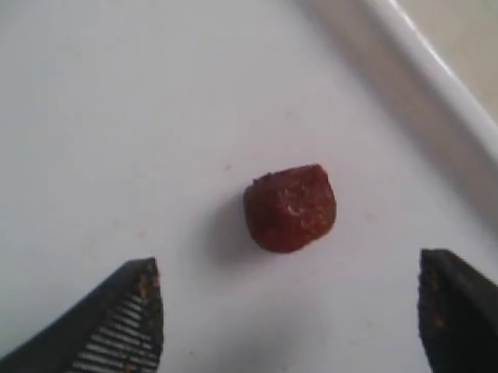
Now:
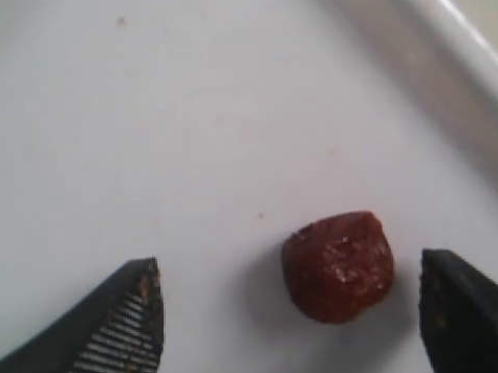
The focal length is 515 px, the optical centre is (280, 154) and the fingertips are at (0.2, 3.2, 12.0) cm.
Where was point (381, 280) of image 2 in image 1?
[325, 217]
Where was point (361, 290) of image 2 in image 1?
[309, 225]
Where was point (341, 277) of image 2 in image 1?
[292, 214]
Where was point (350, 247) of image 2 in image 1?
[301, 191]
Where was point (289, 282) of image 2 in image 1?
[249, 221]
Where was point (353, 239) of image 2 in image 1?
[303, 184]
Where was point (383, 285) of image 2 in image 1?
[327, 222]
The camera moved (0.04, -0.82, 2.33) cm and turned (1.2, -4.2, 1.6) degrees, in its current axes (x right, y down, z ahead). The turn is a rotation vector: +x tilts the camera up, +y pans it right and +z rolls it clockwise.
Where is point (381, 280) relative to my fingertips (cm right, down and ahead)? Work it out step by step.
In image 1: (325, 217)
Lens distortion: small
Corrected for the turn = (325, 217) rotated by (-1.2, 4.2, -1.6) degrees = (365, 227)
Disparity in y = 227 − 280 = -53 px
Pixels from centre = 227 − 154 = 73 px
Depth = (focal length × move down − pixels from centre × move ahead) ÷ disparity = (515 × (-0.82) − 73 × 2.33) ÷ (-53) = (-422.3 − 170.09) ÷ (-53) = -592.39 ÷ (-53) = 11.2 cm
Right of the camera = (x − centre x) × depth ÷ focal length = (381 − 280) × 11.2 ÷ 515 = 2.2 cm
Down from the camera = (y − centre y) × depth ÷ focal length = (280 − 154) × 11.2 ÷ 515 = 2.7 cm
Offset = (right, down, depth) − fingertips = (2.2, 2.7, 11.2) − (0.2, 3.2, 12.0) = (2.0, -0.5, -0.8) cm
Between the fingers? maybe
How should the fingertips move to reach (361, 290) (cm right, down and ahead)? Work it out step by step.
In image 1: (309, 225)
Lens distortion: small
Corrected for the turn = (309, 225) rotated by (-1.2, 4.2, -1.6) degrees = (349, 235)
Disparity in y = 235 − 290 = -55 px
Pixels from centre = 235 − 154 = 81 px
Depth = (focal length × move down − pixels from centre × move ahead) ÷ disparity = (515 × (-0.82) − 81 × 2.33) ÷ (-55) = (-422.3 − 188.73) ÷ (-55) = -611.03 ÷ (-55) = 11.1 cm
Right of the camera = (x − centre x) × depth ÷ focal length = (361 − 280) × 11.1 ÷ 515 = 1.7 cm
Down from the camera = (y − centre y) × depth ÷ focal length = (290 − 154) × 11.1 ÷ 515 = 2.9 cm
Offset = (right, down, depth) − fingertips = (1.7, 2.9, 11.1) − (0.2, 3.2, 12.0) = (1.5, -0.3, -0.9) cm
Between the fingers? yes
